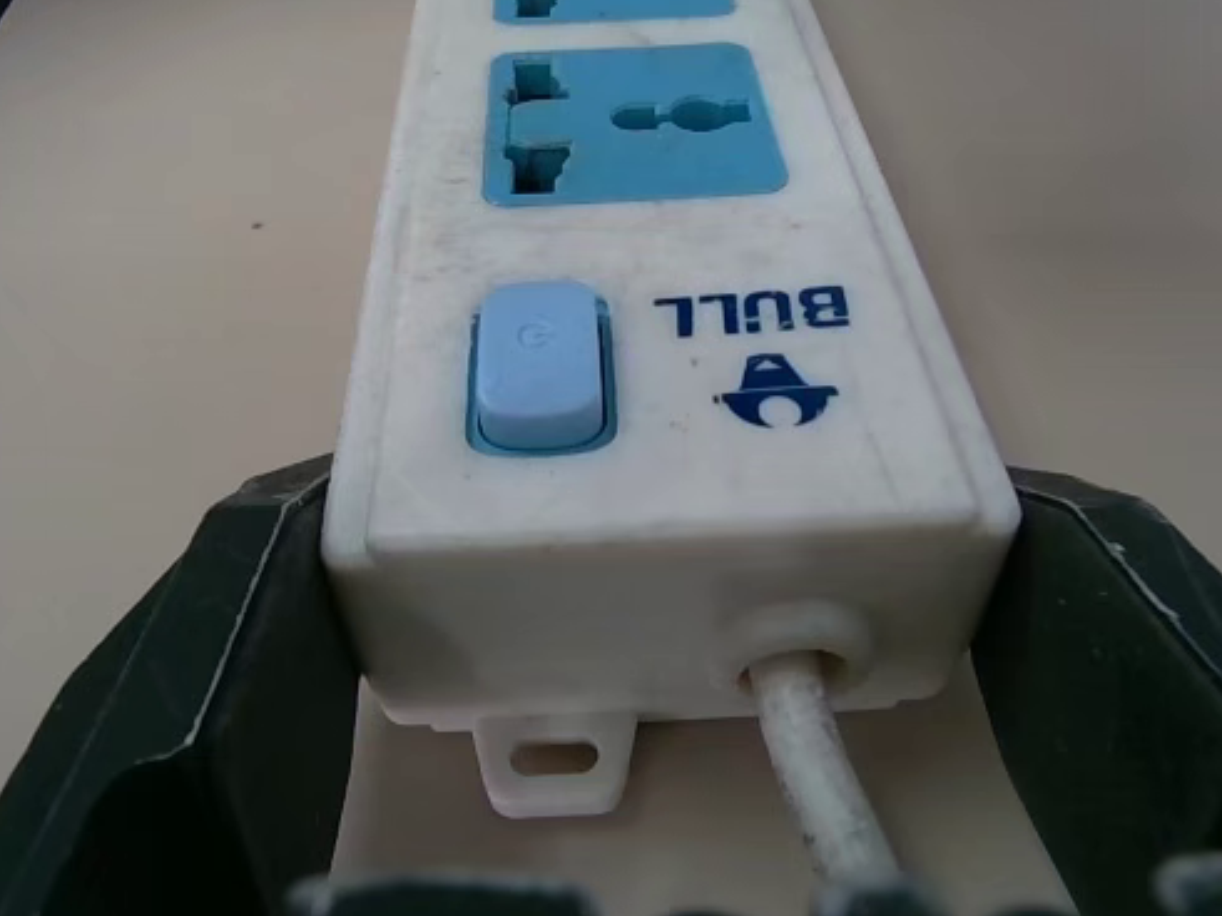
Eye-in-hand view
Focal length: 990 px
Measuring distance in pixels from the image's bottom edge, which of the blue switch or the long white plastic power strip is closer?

The long white plastic power strip

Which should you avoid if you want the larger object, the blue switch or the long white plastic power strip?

The blue switch

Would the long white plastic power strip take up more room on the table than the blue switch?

Yes

